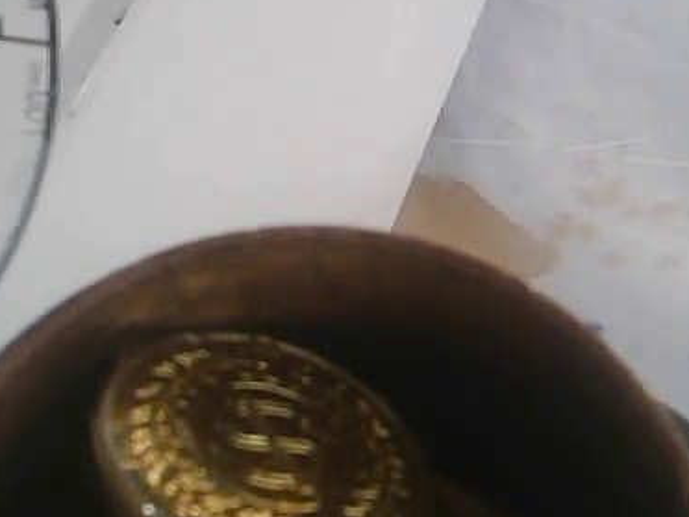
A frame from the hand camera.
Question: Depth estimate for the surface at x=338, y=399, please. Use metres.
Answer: about 0.101 m

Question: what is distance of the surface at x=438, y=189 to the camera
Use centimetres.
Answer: about 75.7 cm

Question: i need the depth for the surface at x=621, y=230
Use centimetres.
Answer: about 69.1 cm

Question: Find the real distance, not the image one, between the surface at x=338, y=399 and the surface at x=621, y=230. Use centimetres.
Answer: about 62.5 cm

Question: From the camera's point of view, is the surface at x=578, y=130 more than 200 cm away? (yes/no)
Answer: no

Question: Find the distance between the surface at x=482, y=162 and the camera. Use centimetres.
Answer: about 75.5 cm

